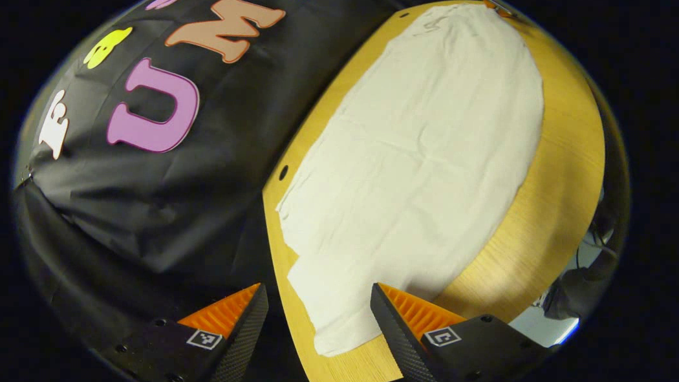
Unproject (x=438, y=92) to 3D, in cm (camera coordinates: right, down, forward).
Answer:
(13.2, -14.7, 22.0)

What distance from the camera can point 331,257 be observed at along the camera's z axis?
260 millimetres

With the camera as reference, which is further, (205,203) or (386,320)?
(205,203)

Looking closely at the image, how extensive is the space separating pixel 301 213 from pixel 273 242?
0.13 m

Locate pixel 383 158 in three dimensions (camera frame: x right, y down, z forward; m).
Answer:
(0.057, -0.049, 0.263)

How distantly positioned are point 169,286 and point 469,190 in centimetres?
79.8

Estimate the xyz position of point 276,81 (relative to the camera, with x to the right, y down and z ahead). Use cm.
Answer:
(-17.8, -37.9, 51.9)

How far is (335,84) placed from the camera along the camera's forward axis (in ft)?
1.92

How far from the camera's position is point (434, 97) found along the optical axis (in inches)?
8.78

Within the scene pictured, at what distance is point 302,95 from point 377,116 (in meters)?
0.40

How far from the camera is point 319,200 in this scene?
347 mm

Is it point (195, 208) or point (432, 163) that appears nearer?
point (432, 163)

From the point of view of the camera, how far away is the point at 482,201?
14.0cm

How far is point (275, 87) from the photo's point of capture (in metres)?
0.53

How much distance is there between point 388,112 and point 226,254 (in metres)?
0.69

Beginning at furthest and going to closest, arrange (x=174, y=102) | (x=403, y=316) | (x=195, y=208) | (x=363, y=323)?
(x=195, y=208) → (x=174, y=102) → (x=363, y=323) → (x=403, y=316)

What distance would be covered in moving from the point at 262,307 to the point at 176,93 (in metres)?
0.60

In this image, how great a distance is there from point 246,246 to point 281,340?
0.38 m

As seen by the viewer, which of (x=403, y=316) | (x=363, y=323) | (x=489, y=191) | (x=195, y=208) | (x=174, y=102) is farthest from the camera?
(x=195, y=208)

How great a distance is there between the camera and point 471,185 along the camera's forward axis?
15.3 cm

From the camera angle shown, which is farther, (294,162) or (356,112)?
(294,162)

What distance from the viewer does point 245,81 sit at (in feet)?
1.52

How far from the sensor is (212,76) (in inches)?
15.80
